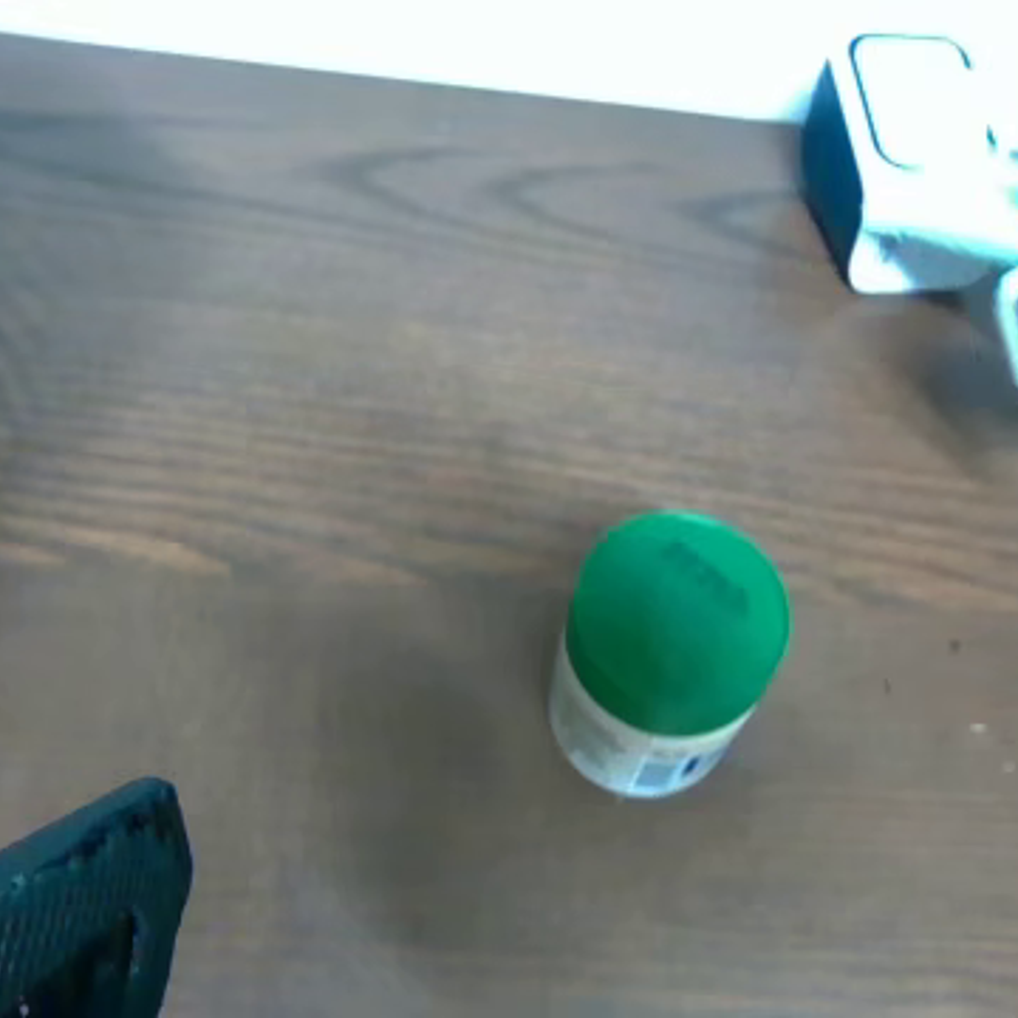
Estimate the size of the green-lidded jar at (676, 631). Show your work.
Real size ≈ 10.0 cm
Opposite edges: (628, 796), (711, 517)
Size in pixels = √((711 - 628)² + (796 - 517)²) = 291 px
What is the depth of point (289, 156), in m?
0.50
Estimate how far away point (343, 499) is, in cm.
37.7
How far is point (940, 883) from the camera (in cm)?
32.1
